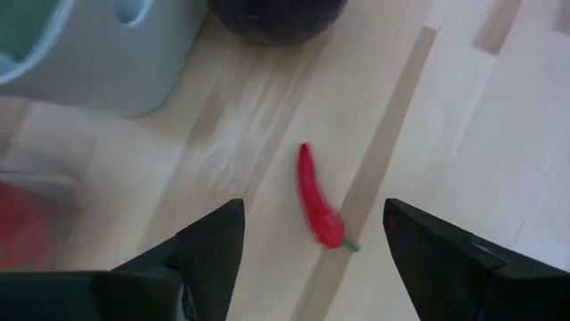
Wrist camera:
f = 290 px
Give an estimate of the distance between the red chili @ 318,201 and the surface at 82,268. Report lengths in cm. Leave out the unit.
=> 13.4
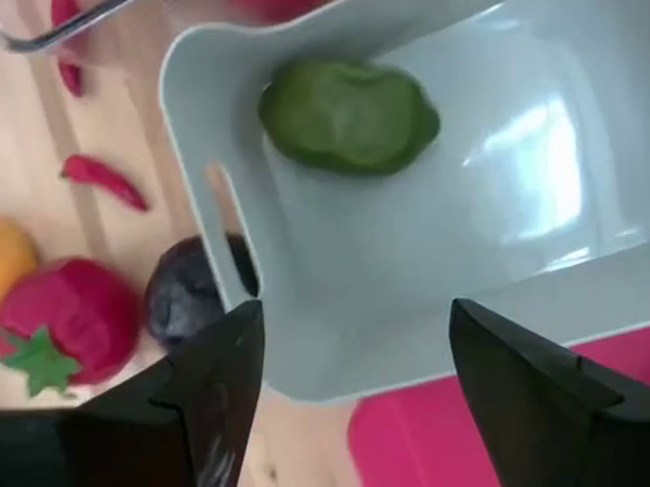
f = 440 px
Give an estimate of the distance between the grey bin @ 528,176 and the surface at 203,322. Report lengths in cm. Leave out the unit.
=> 15.8
